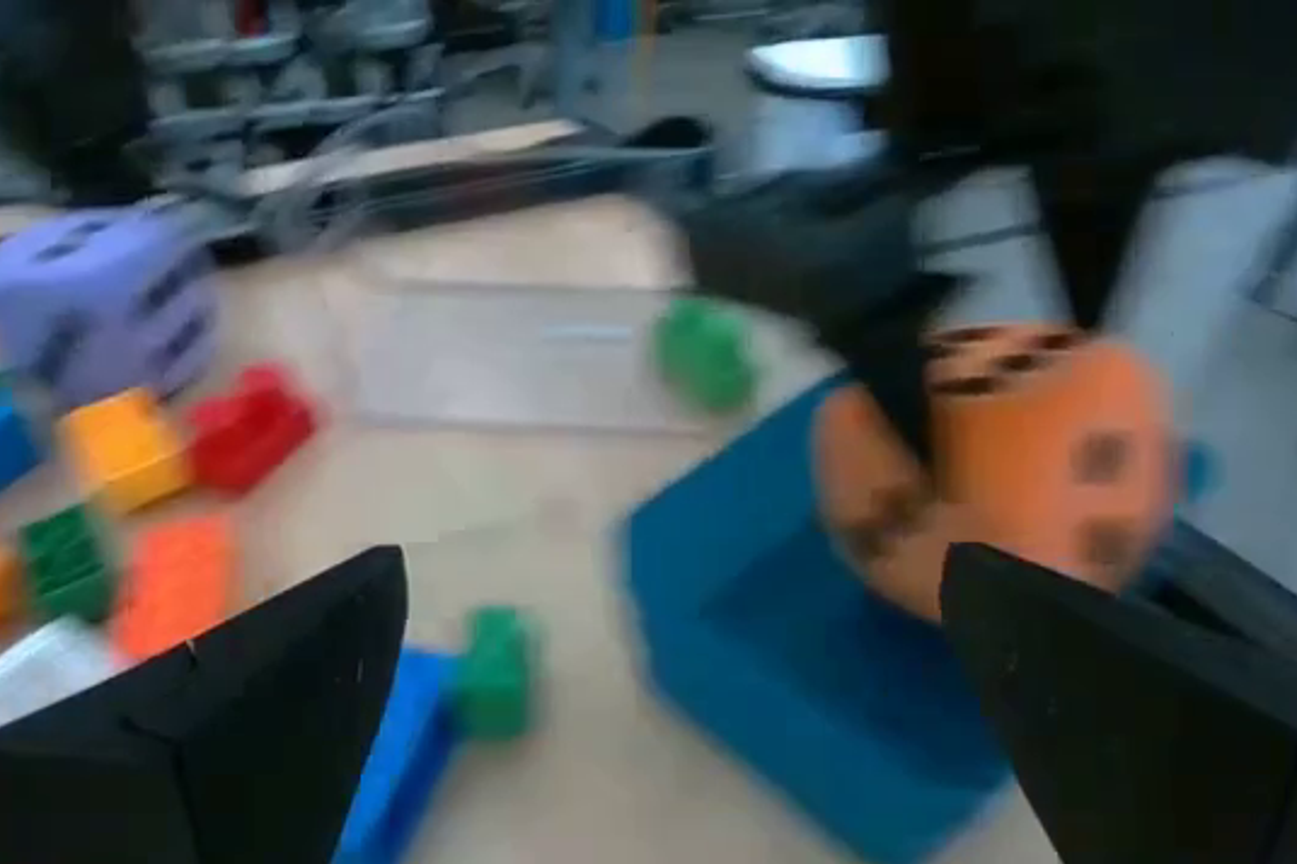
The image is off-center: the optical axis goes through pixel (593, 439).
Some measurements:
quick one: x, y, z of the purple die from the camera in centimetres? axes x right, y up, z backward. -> -23.8, 6.8, -36.5
